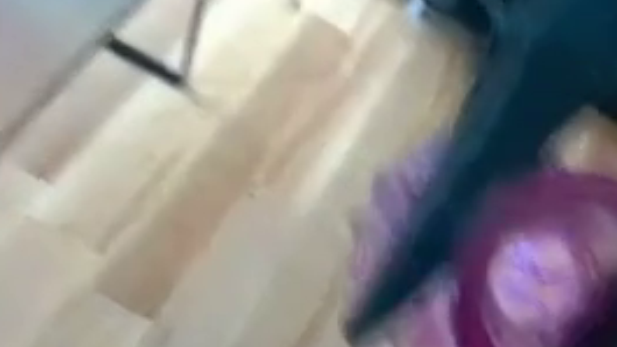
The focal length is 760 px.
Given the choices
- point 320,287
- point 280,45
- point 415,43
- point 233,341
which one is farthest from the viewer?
point 415,43

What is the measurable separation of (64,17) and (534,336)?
0.289 metres

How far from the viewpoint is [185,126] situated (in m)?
0.522

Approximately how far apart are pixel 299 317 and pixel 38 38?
213mm

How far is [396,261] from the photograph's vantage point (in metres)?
0.118

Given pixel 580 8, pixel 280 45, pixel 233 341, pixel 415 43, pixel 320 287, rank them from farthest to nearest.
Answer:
pixel 415 43, pixel 280 45, pixel 320 287, pixel 233 341, pixel 580 8

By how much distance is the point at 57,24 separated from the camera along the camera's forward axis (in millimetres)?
349

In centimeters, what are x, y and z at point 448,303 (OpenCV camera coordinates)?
(2.2, 2.0, 11.4)

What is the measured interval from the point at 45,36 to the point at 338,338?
23.3cm

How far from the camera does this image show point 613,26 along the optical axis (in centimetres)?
10.9

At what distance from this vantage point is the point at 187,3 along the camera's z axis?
0.584 metres

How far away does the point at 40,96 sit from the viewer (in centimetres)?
33.0

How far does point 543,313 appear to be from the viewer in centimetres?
11.3

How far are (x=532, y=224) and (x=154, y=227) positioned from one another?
0.385 metres

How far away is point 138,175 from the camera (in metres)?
0.491

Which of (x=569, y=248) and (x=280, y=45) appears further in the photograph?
(x=280, y=45)

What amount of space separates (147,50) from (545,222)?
1.541ft

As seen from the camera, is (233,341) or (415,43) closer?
(233,341)

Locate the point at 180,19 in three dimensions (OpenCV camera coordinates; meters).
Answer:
(-0.086, -0.106, 0.573)

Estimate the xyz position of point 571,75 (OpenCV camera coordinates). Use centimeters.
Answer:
(4.0, -1.5, 11.2)

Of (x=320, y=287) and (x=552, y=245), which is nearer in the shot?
(x=552, y=245)

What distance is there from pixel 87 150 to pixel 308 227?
0.460 feet

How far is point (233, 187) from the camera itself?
50.6 centimetres
